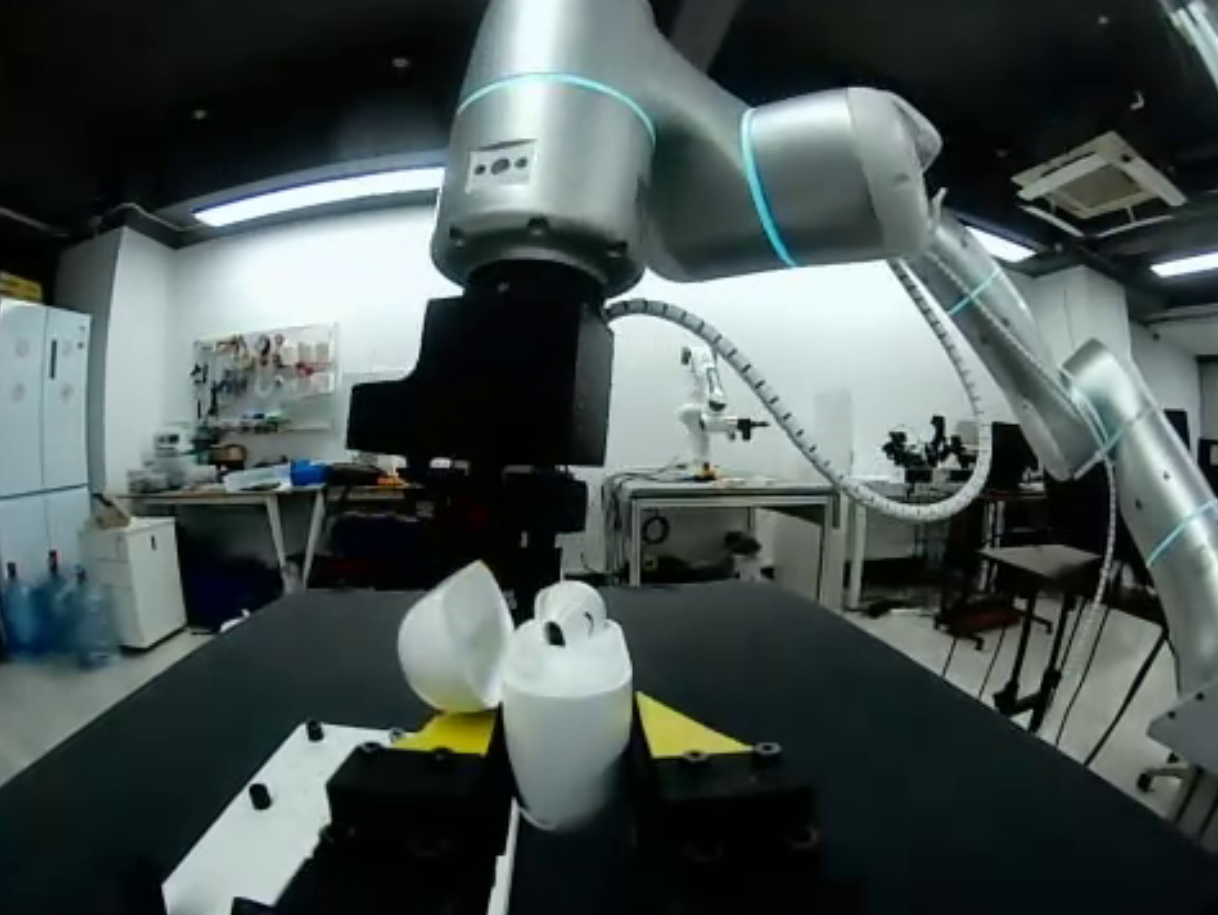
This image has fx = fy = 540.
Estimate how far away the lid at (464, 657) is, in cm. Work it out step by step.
Real span: about 2.7 cm
Endpoints: (432, 592), (489, 707)
Apparent span = sqrt((489 - 432)^2 + (707 - 592)^2) = 128 px
Depth = focal length * real span / apparent span = 540 * 2.7 / 128 = 11.4 cm
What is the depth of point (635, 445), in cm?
315.0
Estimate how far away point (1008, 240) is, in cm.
277.3
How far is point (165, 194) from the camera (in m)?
2.406
